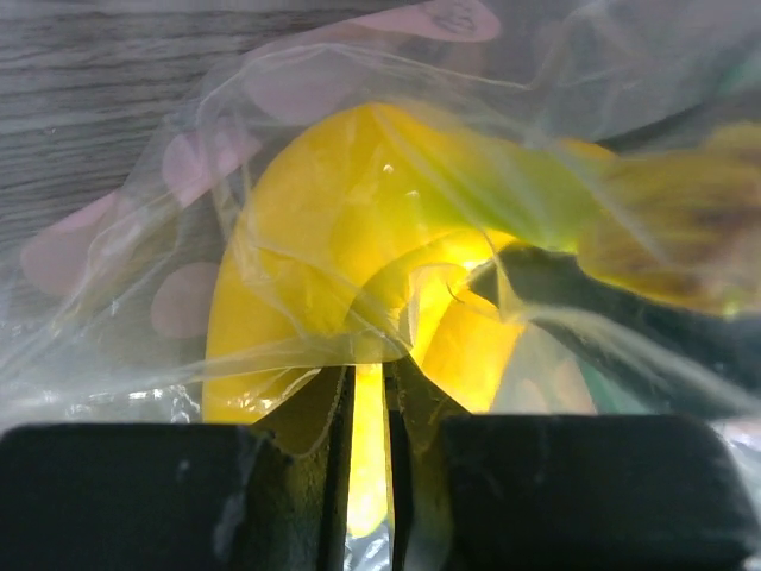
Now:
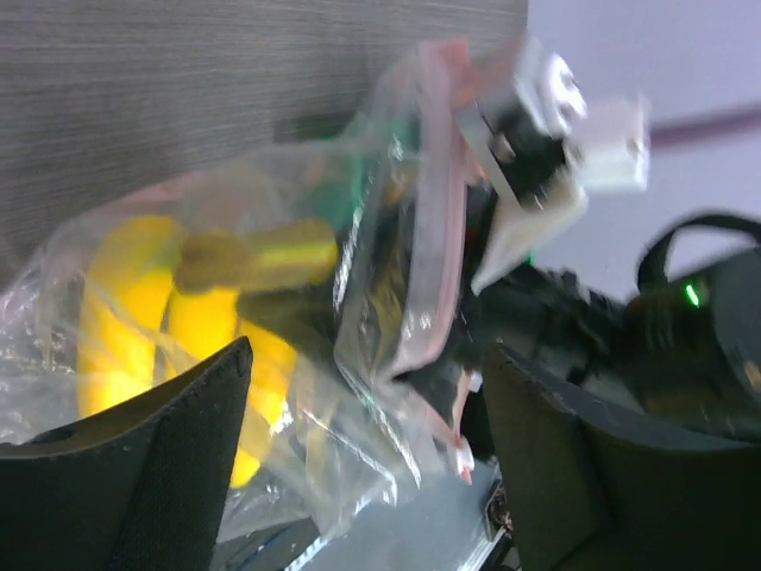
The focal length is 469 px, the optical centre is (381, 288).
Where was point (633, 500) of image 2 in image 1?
on the gripper
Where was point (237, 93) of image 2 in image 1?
out of view
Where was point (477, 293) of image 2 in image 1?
out of view
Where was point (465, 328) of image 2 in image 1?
out of view
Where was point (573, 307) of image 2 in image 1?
moved
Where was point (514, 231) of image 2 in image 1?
out of view
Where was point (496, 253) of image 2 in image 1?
out of view
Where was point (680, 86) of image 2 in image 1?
out of view
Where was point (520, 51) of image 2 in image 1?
out of view
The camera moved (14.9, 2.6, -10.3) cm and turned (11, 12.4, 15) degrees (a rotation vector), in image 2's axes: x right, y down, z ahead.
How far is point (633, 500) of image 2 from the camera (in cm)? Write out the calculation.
Match in image 1: it moves with the camera, so can't triangulate
Depth by eye ≈ 6.3 cm
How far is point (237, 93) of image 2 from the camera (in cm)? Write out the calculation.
Match in image 1: out of view, so can't triangulate
Depth by eye ≈ 32.6 cm
